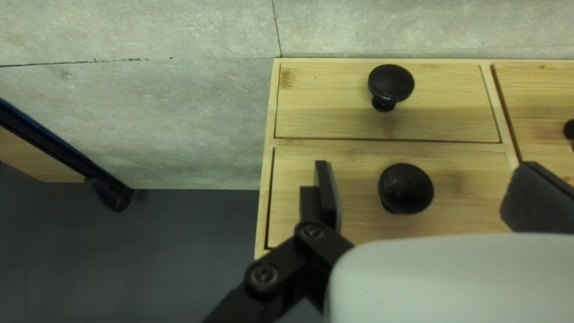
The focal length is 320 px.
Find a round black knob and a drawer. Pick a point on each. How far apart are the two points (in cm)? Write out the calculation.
Round black knob: at (391, 81), depth ≈ 21.2 cm
Drawer: at (326, 111), depth ≈ 23.1 cm
Difference in the image plane ≈ 4.5 cm
Depth difference = 23.1 − 21.2 = 1.9 cm
Total distance = √(difference in the image plane² + depth difference²) = √(4.5² + 1.9²) = 4.9 cm
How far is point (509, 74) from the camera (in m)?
0.24
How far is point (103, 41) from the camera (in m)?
0.26
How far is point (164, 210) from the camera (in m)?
0.60
